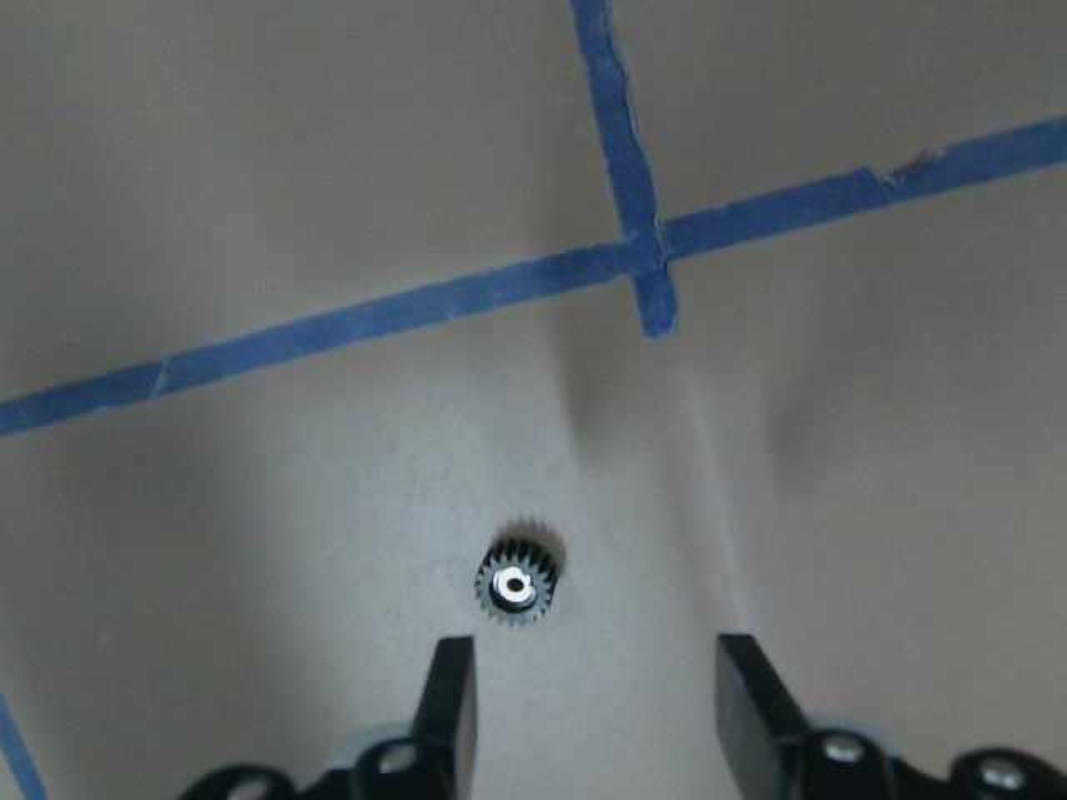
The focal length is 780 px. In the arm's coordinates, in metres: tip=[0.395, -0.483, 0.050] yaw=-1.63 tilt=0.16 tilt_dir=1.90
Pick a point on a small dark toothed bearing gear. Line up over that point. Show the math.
Small dark toothed bearing gear: at (517, 574)
Where the gripper would land: (609, 572)
Gap right in the picture ~ -0.026 m
Gap up in the picture ~ -0.001 m
Picture right, in the arm's axes = (cos(yaw), sin(yaw)) = (cos(-1.63), sin(-1.63)) = (-0.059, -0.998)
Picture up, in the arm's axes = (-sin(yaw), cos(yaw)) = (0.998, -0.059)
Move = gap right * picture right + gap up * picture up = -0.026 * (-0.059, -0.998) + (-0.001) * (0.998, -0.059) = (0.001, 0.026) m
Target = tip + move = (0.395, -0.483) + (0.001, 0.026) = (0.396, -0.457) m
Distance to move = sqrt(0.001**2 + 0.026**2) = 0.026 m
Lined up before moving (within 0.02 m)? 0.026 >= 0.02, so no
